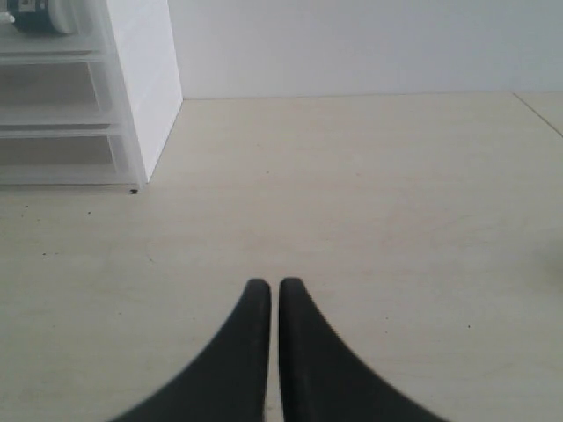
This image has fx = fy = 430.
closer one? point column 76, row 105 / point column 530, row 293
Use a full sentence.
Between point column 76, row 105 and point column 530, row 293, the lens is nearest to point column 530, row 293.
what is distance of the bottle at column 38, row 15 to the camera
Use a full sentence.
Seen from the camera, the bottle at column 38, row 15 lies at a depth of 0.380 m.
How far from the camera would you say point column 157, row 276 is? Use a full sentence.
The distance from the camera to point column 157, row 276 is 0.373 m.
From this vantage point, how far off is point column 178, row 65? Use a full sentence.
The camera's distance to point column 178, row 65 comes out to 0.649 m.
